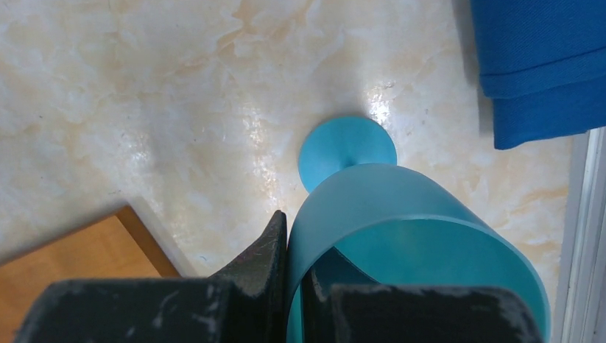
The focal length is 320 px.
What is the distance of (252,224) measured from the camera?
27.6 cm

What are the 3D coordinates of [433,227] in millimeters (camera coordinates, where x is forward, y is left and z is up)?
(141, -58, -25)

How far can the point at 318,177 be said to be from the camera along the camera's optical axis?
245 mm

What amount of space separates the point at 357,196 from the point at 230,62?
16.6 centimetres

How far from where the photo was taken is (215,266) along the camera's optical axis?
0.29m

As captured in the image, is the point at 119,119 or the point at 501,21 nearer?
the point at 501,21

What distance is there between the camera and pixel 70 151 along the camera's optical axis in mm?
258

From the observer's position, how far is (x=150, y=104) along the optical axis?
0.24m

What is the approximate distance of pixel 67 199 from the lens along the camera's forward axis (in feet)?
0.90

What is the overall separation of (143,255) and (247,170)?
0.378 feet

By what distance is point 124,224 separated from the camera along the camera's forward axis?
25.9 cm

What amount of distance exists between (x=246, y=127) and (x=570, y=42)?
207 mm

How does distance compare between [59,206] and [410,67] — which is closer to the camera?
[410,67]

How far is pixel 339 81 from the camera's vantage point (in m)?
0.23

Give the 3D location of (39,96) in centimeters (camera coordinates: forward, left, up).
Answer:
(24.3, 20.3, 5.8)

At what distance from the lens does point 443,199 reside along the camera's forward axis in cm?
10.0

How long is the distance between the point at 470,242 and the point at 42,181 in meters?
0.32

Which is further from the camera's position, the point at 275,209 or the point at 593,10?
the point at 275,209

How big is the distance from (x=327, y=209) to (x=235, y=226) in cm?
18.5

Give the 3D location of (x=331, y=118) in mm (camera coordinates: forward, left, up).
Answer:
(240, -22, 40)

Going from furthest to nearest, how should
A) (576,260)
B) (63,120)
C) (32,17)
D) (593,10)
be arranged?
(576,260) → (63,120) → (32,17) → (593,10)

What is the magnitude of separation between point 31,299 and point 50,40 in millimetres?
234

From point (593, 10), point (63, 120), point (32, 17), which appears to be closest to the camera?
point (593, 10)
